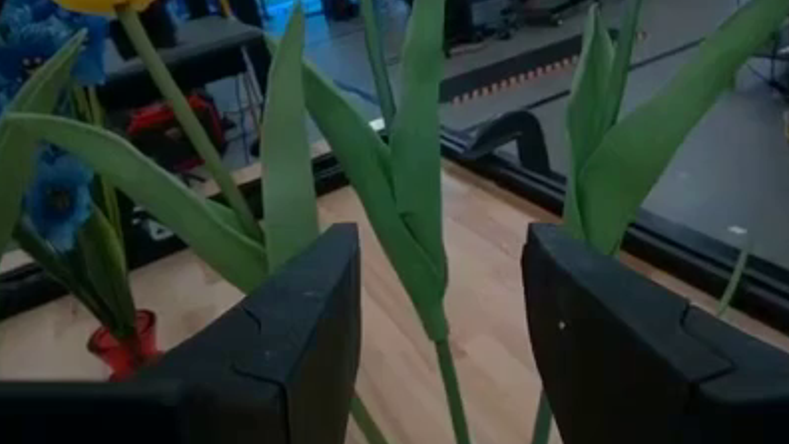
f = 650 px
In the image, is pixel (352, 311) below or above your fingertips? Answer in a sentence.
In the image, pixel (352, 311) is below the fingertips.
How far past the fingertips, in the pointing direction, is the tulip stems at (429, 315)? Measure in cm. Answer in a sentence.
The forward offset of the tulip stems at (429, 315) from the gripper's fingertips along the gripper's pointing direction is 6.1 cm.
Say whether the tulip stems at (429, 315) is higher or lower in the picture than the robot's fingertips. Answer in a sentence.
The tulip stems at (429, 315) is lower in the picture.
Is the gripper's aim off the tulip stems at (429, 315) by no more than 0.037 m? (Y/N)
N
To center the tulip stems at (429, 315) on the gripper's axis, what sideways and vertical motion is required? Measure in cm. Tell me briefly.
Shift 0.2 cm to the right and 5.8 cm down.
